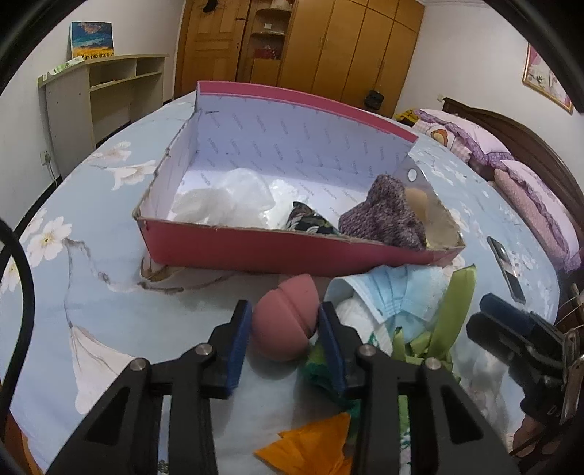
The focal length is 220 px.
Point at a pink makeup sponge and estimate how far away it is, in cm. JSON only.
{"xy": [283, 322], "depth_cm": 11.0}
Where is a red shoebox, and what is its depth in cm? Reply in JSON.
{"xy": [256, 249], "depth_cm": 13.6}
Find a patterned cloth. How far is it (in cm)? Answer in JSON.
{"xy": [307, 219], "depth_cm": 14.9}
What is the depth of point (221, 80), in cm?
238.0
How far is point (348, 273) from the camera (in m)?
0.166
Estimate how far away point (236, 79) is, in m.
2.403
